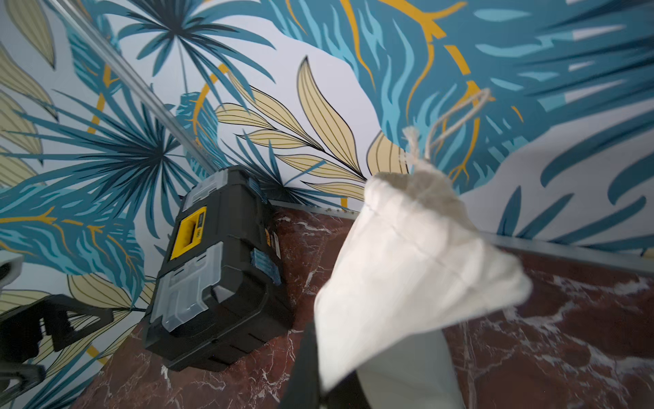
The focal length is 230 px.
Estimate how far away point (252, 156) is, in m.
0.66
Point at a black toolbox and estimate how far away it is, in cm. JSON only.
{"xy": [219, 308], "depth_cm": 34.7}
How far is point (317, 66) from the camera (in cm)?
36.2
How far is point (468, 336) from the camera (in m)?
0.33
